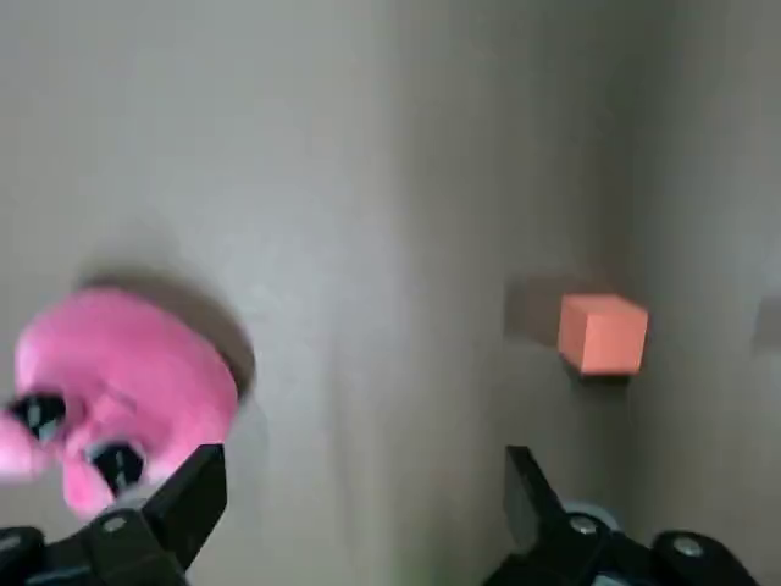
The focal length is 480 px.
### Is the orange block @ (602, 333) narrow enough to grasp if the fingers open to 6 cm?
no

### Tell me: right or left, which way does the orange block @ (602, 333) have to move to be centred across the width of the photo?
left

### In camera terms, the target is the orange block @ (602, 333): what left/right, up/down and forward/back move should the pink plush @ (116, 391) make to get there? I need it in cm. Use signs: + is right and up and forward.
[42.4, 4.0, 8.0]

